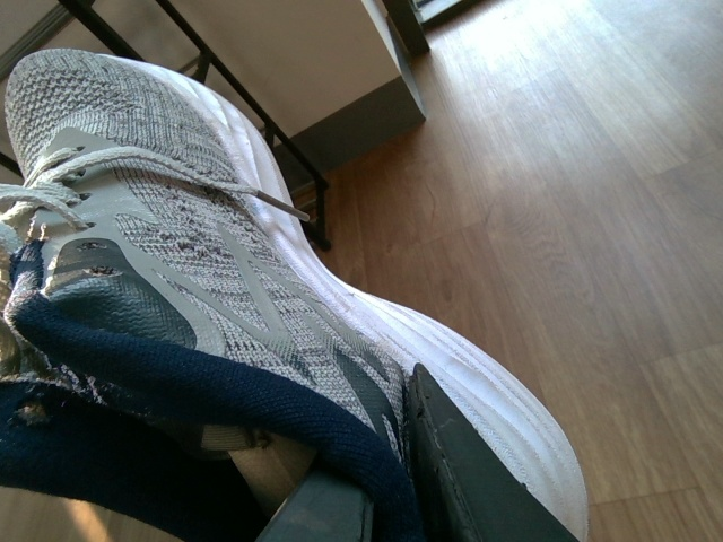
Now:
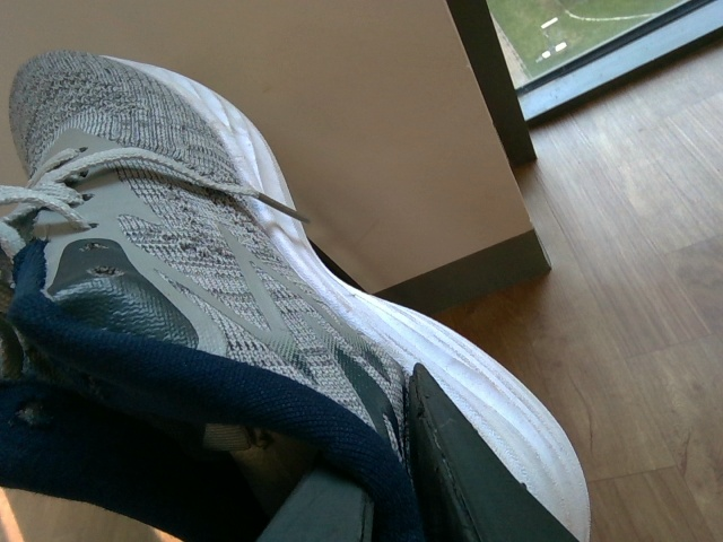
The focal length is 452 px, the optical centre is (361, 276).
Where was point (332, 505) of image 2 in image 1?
on the gripper
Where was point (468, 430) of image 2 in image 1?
on the gripper
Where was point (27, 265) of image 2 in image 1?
on the gripper
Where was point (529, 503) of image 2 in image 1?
on the gripper
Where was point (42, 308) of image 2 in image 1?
on the gripper
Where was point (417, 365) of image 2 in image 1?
on the gripper
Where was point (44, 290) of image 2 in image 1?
on the gripper
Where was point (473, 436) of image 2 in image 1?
on the gripper
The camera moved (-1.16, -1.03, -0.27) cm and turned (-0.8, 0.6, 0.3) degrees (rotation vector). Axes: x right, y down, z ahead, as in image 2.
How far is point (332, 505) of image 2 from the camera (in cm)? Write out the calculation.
Same point in image 1: it moves with the camera, so can't triangulate
Depth ≈ 6.0 cm
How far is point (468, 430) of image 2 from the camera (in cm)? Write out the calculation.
Same point in image 1: it moves with the camera, so can't triangulate
Depth ≈ 7.7 cm
